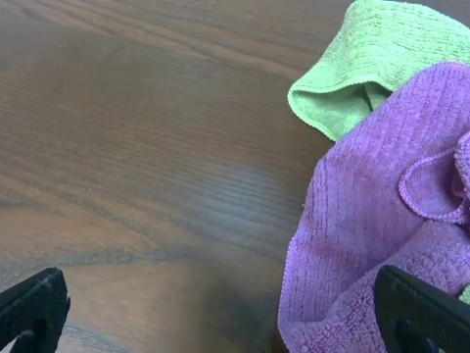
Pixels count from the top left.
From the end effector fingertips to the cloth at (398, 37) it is 21.9 centimeters.
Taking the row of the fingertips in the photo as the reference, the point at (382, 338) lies below it.
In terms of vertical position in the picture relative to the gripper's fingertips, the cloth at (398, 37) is further up.
